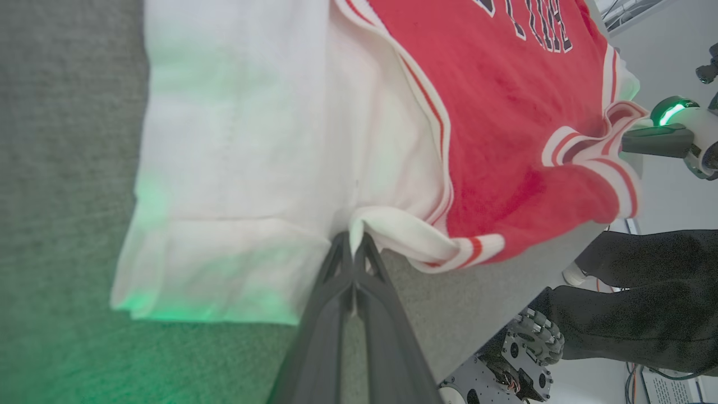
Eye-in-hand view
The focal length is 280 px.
Checking: how far is the spot at pixel 550,296 from my camera right now?
approximately 67.6 cm
I'm checking: the spot at pixel 59,229 further than 3 cm from the camera? Return a boolean.
true
Estimate depth: the spot at pixel 530,19.
approximately 21.2 cm
How far does the camera sit from the spot at pixel 638,321?
approximately 48.8 cm
how much behind the spot at pixel 452,31 is the spot at pixel 637,307
approximately 33.8 cm
From the viewpoint of this shot, is the spot at pixel 57,107 under 11 cm away? Return a boolean.
true
How much distance lies between the spot at pixel 550,296 and the spot at pixel 59,229, point to point?
approximately 86.1 cm
